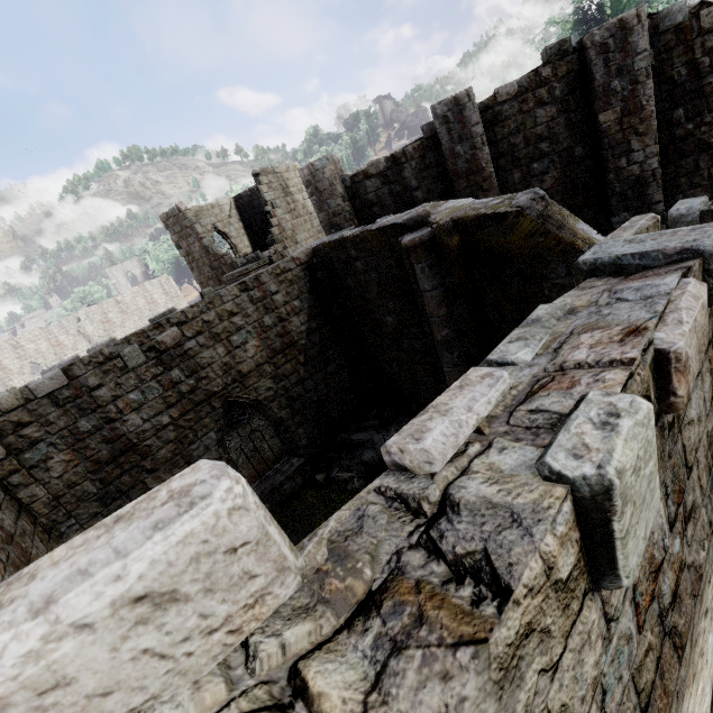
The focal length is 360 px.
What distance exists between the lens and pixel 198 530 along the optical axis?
80 centimetres

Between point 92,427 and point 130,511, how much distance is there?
30.0 feet

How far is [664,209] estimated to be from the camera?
10966 mm

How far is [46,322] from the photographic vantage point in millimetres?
77806

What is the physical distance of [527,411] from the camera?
1375 millimetres

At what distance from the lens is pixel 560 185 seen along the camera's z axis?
11647mm

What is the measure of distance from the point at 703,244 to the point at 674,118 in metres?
12.4

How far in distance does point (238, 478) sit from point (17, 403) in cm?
924

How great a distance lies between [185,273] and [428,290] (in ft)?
197

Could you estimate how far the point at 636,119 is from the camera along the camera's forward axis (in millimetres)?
10154

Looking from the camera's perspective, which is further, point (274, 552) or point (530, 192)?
point (530, 192)

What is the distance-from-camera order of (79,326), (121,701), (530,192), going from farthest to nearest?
(79,326) > (530,192) > (121,701)

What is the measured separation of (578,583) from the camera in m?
1.06

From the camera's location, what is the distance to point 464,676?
721 mm

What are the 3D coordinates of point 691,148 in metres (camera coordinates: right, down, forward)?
(9.73, -6.05, 10.45)

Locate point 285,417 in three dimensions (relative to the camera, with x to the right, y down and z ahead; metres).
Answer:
(-2.22, 1.89, 11.27)

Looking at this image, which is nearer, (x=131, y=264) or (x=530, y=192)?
(x=530, y=192)

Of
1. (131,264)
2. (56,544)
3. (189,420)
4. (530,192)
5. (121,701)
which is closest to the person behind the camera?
(121,701)

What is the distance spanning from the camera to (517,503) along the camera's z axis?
3.36ft

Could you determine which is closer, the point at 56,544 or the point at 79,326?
the point at 56,544

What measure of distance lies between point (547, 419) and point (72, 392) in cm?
958

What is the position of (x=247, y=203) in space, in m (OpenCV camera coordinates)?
(-7.21, -10.13, 23.75)

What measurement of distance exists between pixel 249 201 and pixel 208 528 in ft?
85.3
